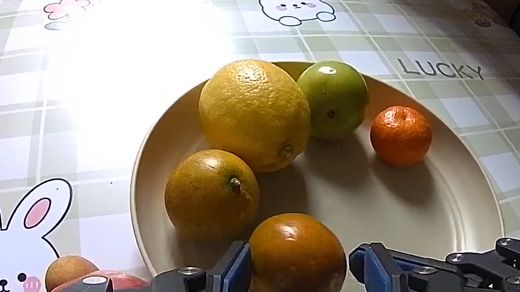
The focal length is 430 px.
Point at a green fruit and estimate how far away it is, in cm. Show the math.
Position in the image: (333, 98)
Endpoints: (326, 61), (345, 136)
Span in the image = √((345 - 326)² + (136 - 61)²) = 77 px
True span ≈ 4.5 cm
Distance from the camera = focal length · true span / span in the image = 430 · 4.5 / 77 = 25.1 cm
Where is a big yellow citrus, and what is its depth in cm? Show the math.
Position in the image: (255, 114)
Endpoints: (205, 84), (307, 141)
Span in the image = √((307 - 205)² + (141 - 84)²) = 117 px
True span ≈ 5.9 cm
Distance from the camera = focal length · true span / span in the image = 430 · 5.9 / 117 = 21.7 cm
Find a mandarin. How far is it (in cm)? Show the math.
Position in the image: (401, 136)
Endpoints: (369, 136), (432, 136)
Span in the image = 432 - 369 = 63 px
True span ≈ 3.8 cm
Distance from the camera = focal length · true span / span in the image = 430 · 3.8 / 63 = 25.9 cm
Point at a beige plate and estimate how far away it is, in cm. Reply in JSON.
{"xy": [464, 222], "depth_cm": 23.5}
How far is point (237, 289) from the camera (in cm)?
11.8
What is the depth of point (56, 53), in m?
0.269
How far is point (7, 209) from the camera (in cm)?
18.5
